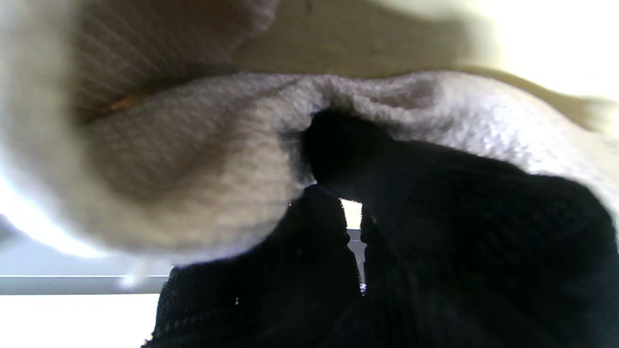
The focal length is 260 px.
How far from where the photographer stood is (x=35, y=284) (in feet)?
1.303

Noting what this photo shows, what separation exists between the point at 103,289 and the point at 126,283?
33mm

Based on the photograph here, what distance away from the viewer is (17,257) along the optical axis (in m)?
0.404

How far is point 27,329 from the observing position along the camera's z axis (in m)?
0.361

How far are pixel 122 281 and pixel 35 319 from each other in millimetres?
109

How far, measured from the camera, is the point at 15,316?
364mm

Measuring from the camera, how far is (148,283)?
0.433m

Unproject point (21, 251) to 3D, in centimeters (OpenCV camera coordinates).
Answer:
(-45.7, 12.3, 40.7)

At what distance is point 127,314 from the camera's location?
39.7cm

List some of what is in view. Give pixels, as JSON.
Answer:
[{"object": "cloth", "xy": [194, 159]}]

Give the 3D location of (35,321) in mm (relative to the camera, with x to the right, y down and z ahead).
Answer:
(-394, 211, 367)

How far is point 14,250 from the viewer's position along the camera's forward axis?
0.405 metres

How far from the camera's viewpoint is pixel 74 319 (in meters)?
0.378
